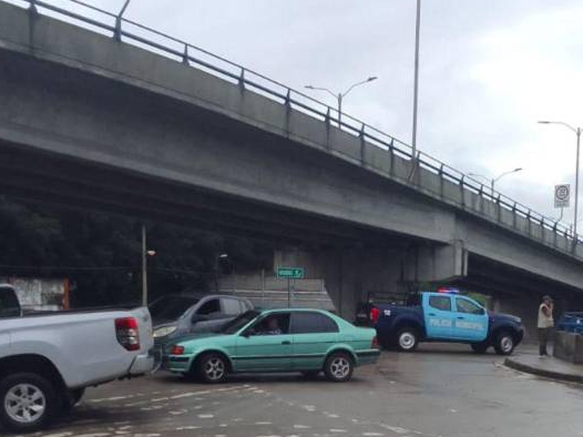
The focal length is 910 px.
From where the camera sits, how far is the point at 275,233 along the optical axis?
3658 cm

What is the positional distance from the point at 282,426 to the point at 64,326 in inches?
120

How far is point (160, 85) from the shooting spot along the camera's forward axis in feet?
70.2

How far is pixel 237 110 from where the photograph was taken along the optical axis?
23.9 metres

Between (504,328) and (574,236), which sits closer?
(504,328)

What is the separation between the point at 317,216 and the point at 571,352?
10.8 meters

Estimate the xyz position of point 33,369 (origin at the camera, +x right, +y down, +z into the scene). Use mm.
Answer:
(-3258, 1916, 11639)

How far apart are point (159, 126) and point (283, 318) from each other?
7766mm

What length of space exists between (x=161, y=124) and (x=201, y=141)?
64.7 inches

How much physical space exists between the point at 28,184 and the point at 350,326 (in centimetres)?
1204

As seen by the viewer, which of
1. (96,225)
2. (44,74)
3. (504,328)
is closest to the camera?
(44,74)

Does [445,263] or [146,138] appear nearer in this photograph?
[146,138]

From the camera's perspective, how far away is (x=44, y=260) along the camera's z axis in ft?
186

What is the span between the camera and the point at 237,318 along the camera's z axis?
58.7ft

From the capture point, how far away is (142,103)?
73.0 ft

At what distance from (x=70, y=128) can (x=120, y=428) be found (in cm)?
1055

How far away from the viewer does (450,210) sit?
36821 mm

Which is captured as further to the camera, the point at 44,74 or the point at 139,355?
the point at 44,74

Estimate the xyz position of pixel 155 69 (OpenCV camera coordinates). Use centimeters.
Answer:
(-312, -343, 2133)

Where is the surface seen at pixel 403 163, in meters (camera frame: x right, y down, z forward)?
(4.07, -1.98, 33.06)

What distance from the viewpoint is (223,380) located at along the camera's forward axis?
17179 mm

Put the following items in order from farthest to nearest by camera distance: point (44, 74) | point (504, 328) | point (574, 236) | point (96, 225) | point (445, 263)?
1. point (96, 225)
2. point (574, 236)
3. point (445, 263)
4. point (504, 328)
5. point (44, 74)

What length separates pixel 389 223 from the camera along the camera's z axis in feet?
109
